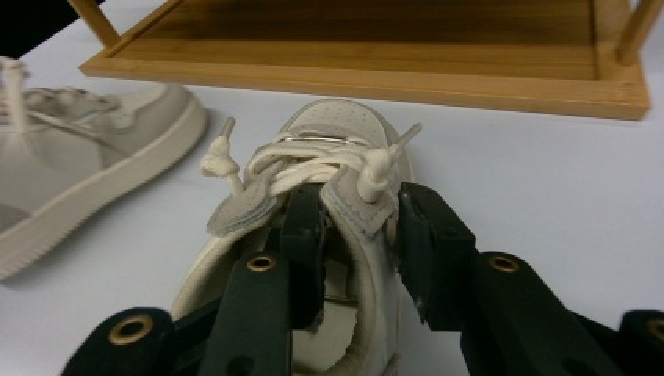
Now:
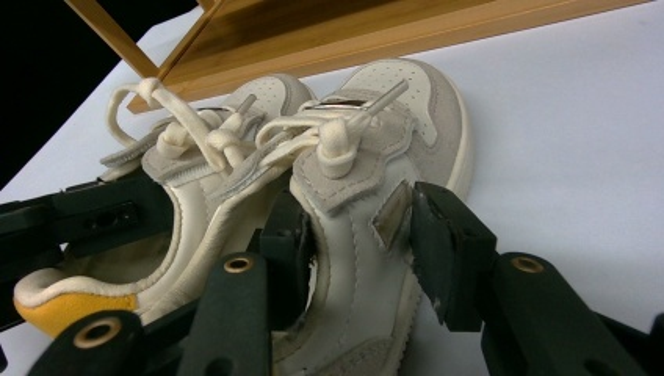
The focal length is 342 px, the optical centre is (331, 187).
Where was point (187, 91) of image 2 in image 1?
[138, 70]
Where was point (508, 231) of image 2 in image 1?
hidden
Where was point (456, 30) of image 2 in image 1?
[376, 88]
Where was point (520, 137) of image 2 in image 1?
hidden
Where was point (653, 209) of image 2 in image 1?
hidden
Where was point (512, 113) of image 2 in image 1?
hidden
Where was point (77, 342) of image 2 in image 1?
on the gripper
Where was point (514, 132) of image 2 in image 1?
hidden
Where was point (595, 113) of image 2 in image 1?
hidden
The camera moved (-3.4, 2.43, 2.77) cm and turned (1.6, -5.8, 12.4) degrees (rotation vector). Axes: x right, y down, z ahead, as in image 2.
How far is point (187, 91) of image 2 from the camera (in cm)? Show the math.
Same point in image 1: (138, 70)
Lens distortion: small
Without the rotation = (138, 70) rotated by (-1.6, 5.8, -12.4) degrees = (164, 124)
Parallax in y = 124 - 91 = 33 px
Pixels from centre = 124 - 187 = -63 px
Depth = (focal length * move down - pixels from centre * move ahead) / parallax = (342 * 2.43 - (-63) * 2.77) / 33 = (831.06 - (-174.51)) / 33 = 1005.57 / 33 = 30.5 cm
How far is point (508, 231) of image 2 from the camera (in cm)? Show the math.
Same point in image 1: hidden, so can't triangulate
Depth by eye ≈ 12.4 cm
